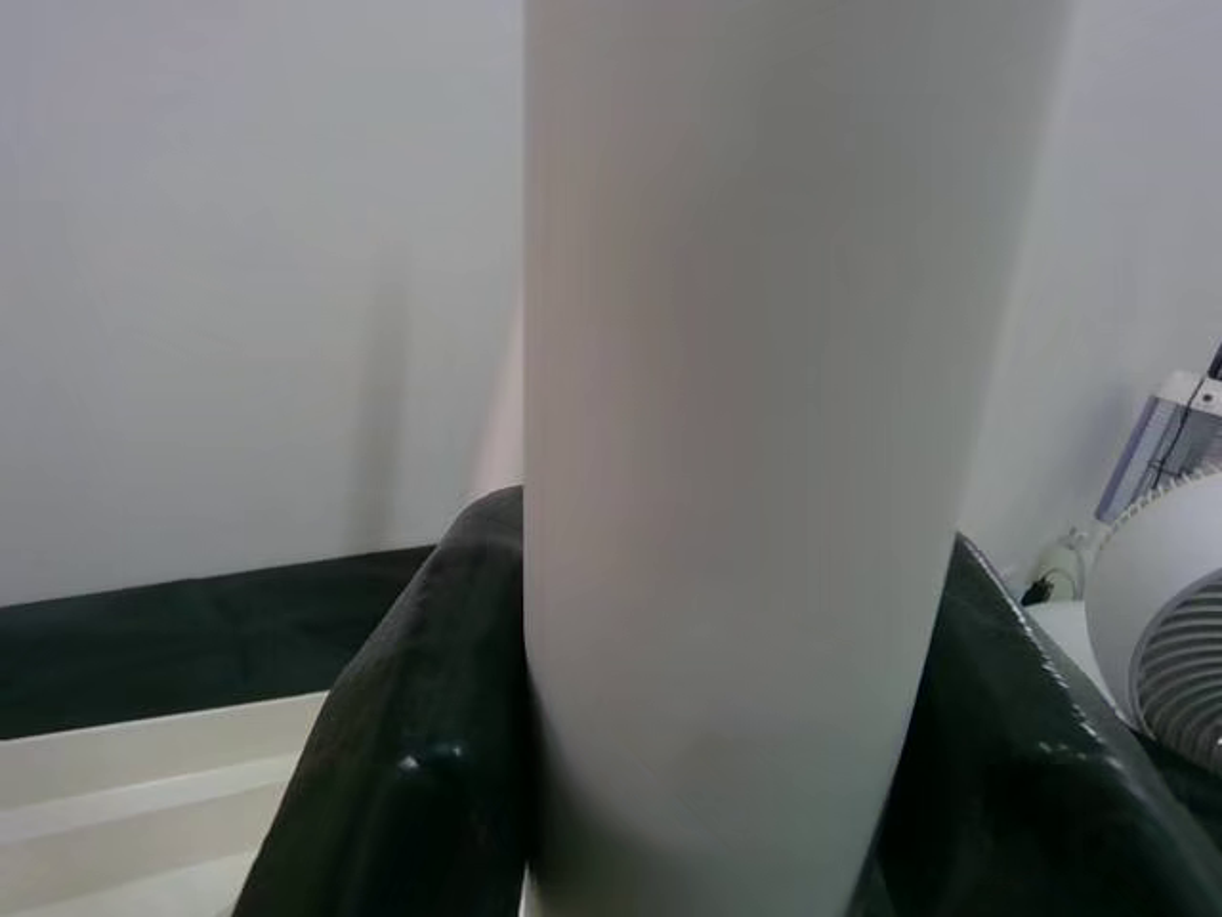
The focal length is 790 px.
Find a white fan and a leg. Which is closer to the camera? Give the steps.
White fan: at (1156, 610), depth: about 57.1 cm
Leg: at (762, 438), depth: about 5.3 cm
Comparison: 5.3 < 57.1
Closer: leg
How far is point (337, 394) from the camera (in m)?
0.55
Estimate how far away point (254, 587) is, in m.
0.56
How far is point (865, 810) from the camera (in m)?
0.06
